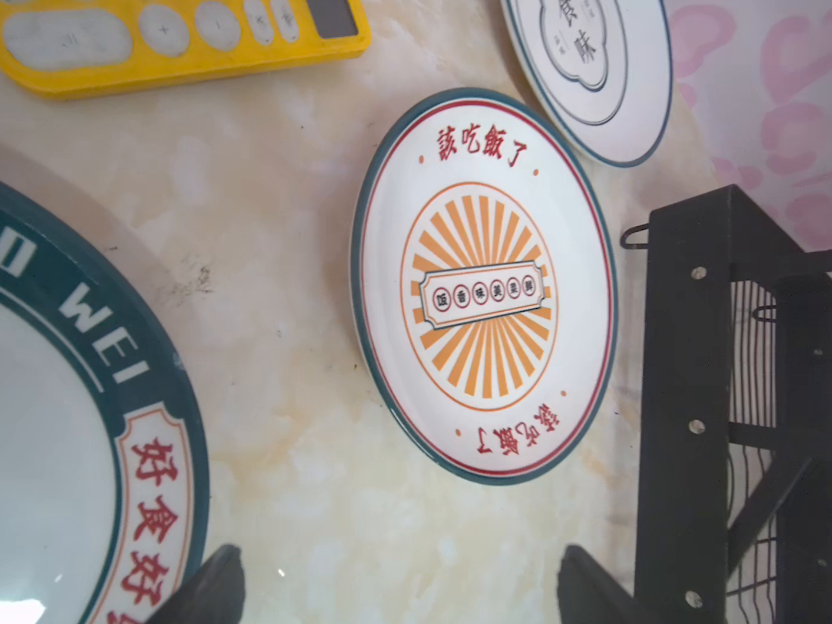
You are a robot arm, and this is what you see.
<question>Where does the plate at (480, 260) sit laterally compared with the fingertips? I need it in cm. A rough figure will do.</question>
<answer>5 to the right</answer>
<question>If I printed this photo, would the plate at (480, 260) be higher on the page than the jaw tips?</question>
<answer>Yes.</answer>
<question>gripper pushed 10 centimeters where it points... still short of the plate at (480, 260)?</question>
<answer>Yes.</answer>
